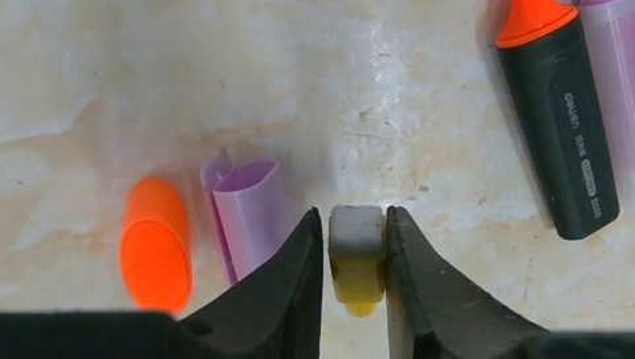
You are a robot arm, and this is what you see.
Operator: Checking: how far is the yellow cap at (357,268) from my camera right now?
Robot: Measured from the camera, the yellow cap at (357,268) is 12.6 cm away.
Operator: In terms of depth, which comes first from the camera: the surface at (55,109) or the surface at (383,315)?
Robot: Comparing the surface at (55,109) and the surface at (383,315), the smaller distance from the camera belongs to the surface at (55,109).
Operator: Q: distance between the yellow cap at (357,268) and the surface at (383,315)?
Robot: Going straight from the yellow cap at (357,268) to the surface at (383,315) covers 7.2 cm.
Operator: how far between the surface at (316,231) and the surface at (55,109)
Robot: The actual distance between the surface at (316,231) and the surface at (55,109) is close to 7.7 cm.
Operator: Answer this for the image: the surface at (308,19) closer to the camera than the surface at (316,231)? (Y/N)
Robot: N
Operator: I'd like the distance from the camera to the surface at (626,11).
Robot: From the viewpoint of this photo, the surface at (626,11) is 16.5 cm away.
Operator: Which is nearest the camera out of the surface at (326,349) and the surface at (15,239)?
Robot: Looking at the surface at (326,349) and the surface at (15,239), the camera sits closer to the surface at (15,239).
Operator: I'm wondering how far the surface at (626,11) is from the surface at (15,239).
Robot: From the surface at (15,239) to the surface at (626,11) it is 18.6 cm.
